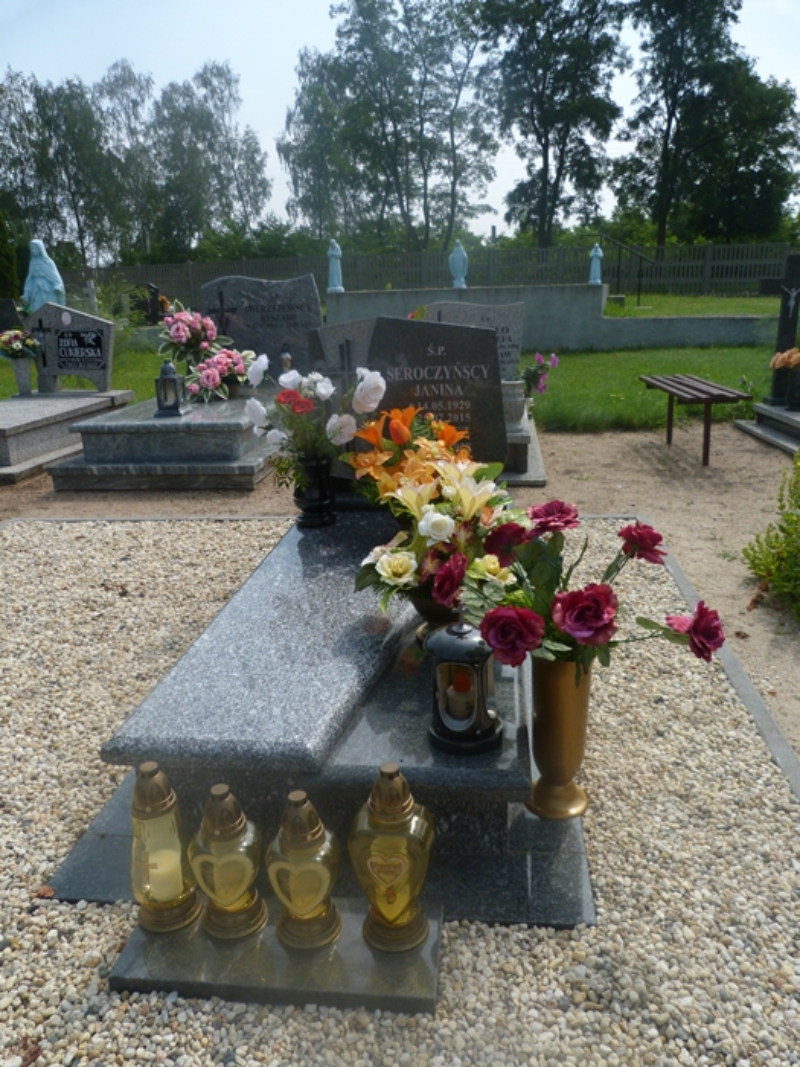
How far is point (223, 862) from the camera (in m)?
1.196
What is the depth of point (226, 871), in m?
1.196
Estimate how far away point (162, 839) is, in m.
1.366
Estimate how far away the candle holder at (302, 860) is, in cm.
138.0
